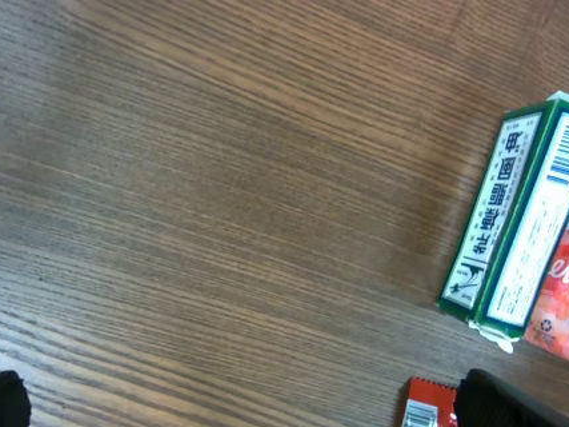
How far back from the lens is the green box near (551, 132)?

Approximately 16.5 cm.

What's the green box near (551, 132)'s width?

3.7 cm, roughly.

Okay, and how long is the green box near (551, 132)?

It's 9.7 cm long.

